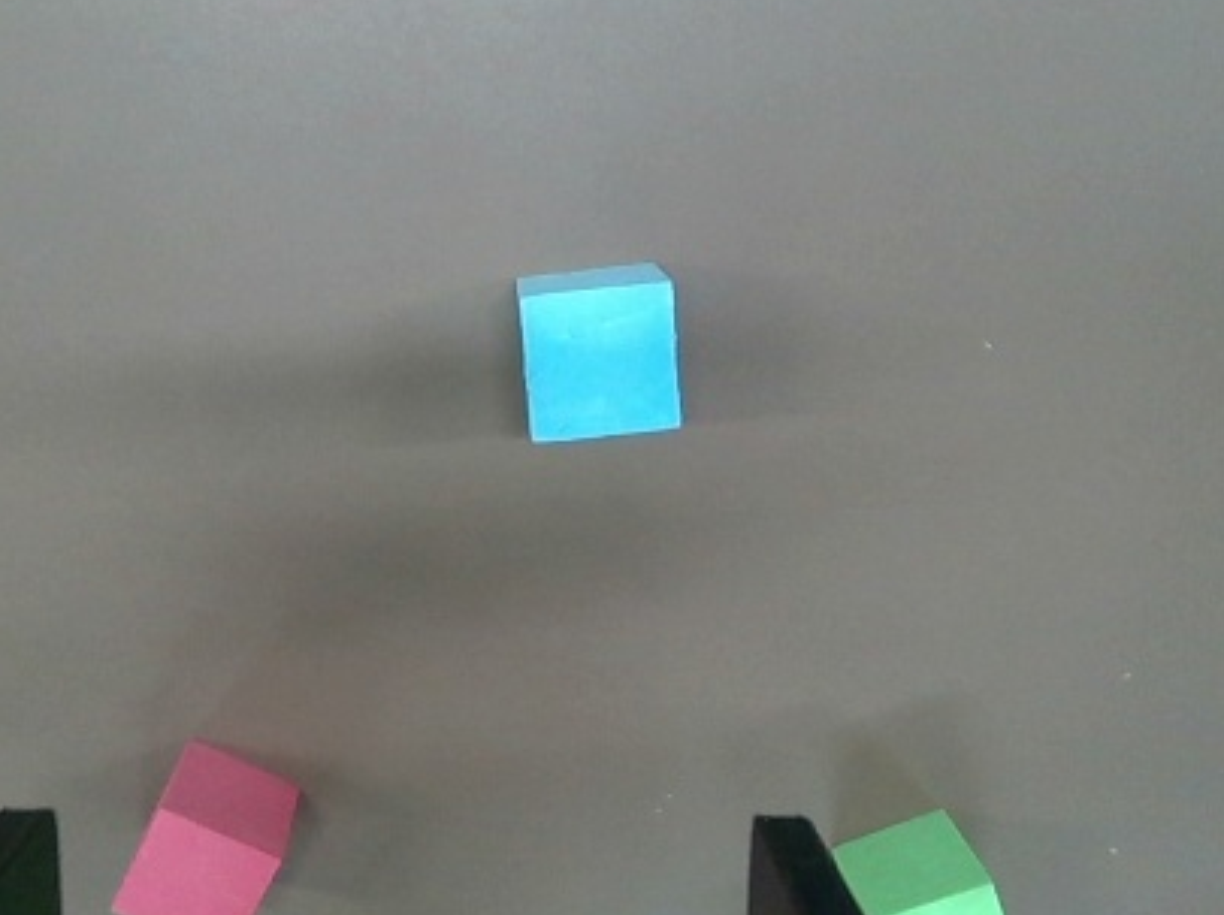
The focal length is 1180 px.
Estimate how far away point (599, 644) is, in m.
0.560
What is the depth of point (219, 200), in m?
0.505
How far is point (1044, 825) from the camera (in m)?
0.590
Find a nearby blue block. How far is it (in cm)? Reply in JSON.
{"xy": [599, 351], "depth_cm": 46.1}
